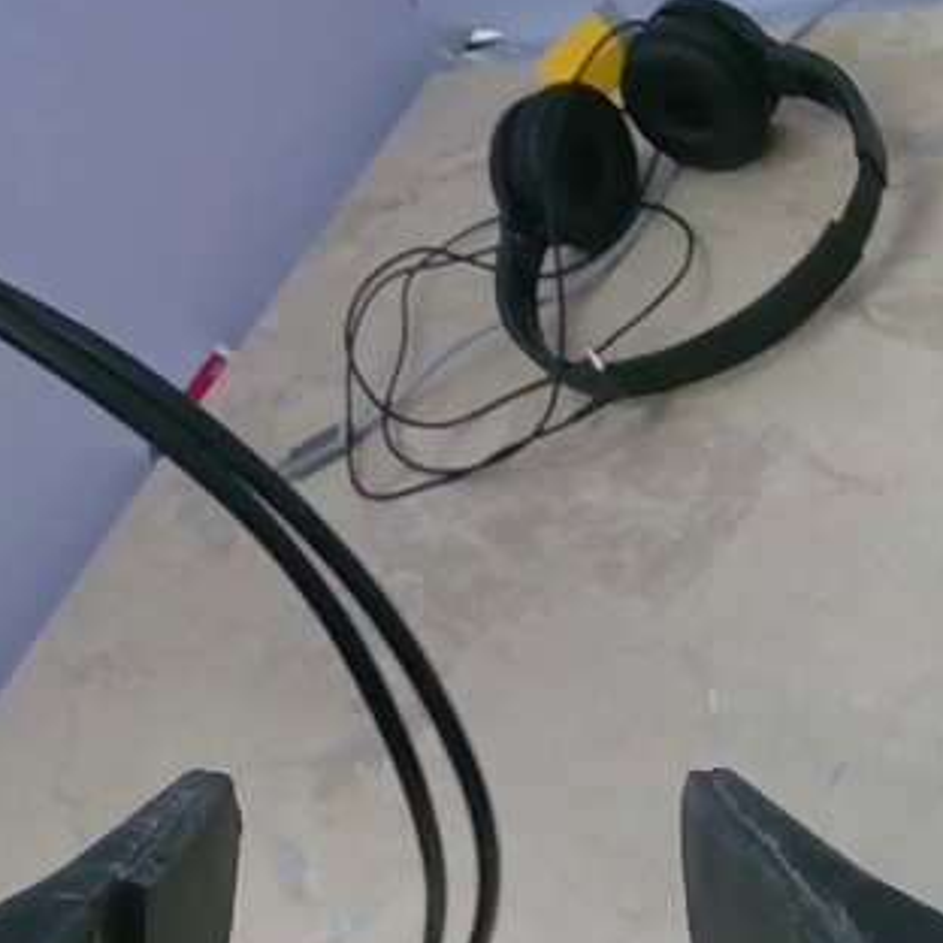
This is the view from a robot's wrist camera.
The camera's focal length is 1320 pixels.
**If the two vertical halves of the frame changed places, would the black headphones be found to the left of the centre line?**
yes

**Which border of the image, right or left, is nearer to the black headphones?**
right

